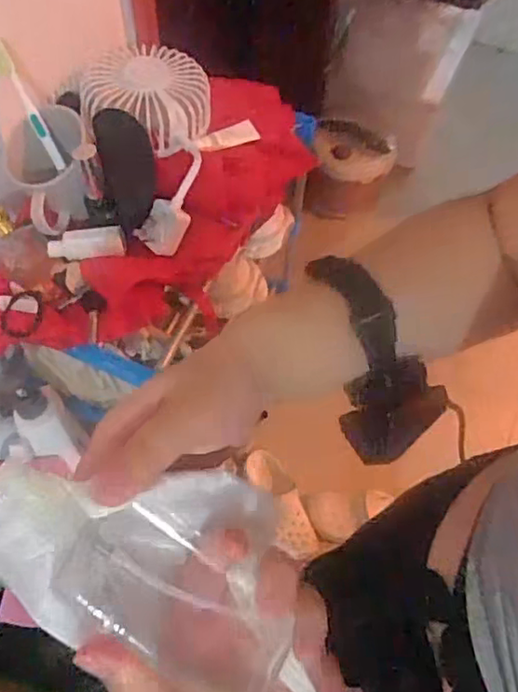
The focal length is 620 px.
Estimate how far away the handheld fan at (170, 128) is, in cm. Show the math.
Edges: (168, 47), (168, 211)
True size: about 17.3 cm
Size in the image = 211 - 47 = 164 px
Distance = focal length * true size / size in the image = 620 * 17.3 / 164 = 65.4 cm
